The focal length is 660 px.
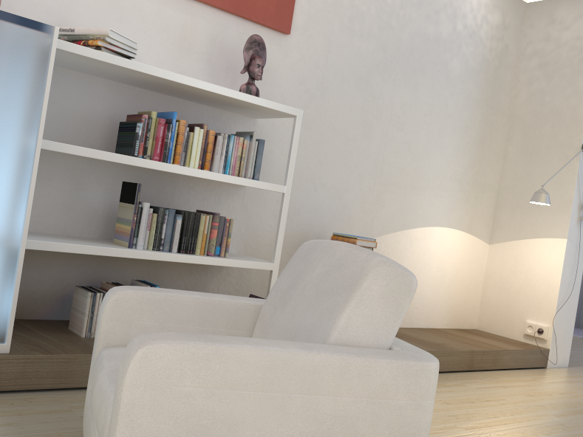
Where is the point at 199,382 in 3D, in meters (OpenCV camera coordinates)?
(-0.23, 0.41, 1.61)

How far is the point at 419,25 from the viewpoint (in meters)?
5.17

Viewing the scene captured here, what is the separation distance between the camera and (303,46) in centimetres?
445

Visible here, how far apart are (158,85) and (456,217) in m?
3.15

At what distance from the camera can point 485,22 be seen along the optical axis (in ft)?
18.7

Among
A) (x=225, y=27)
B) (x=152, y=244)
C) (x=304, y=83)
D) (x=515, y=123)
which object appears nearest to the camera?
(x=152, y=244)

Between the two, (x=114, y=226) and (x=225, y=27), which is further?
(x=225, y=27)

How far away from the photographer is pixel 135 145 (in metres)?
3.28

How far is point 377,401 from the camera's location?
5.86 feet

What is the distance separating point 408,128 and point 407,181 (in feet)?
1.36

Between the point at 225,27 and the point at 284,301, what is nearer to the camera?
the point at 284,301

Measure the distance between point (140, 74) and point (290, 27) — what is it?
4.52 ft

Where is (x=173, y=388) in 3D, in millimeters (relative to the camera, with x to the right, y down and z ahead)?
(-288, 415, 1588)

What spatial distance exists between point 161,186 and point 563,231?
3491mm

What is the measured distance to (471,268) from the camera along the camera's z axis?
5942 mm

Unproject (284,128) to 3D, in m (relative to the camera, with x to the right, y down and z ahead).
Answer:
(-0.05, -0.61, 4.42)

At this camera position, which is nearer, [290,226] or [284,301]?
[284,301]

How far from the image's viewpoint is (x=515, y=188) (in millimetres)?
5946

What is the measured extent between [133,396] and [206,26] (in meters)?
2.88

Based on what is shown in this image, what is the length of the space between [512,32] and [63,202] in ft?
14.3

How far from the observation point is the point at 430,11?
17.2ft

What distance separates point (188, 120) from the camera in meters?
3.93

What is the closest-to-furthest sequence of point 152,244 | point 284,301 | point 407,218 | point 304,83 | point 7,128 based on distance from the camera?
point 284,301 → point 7,128 → point 152,244 → point 304,83 → point 407,218
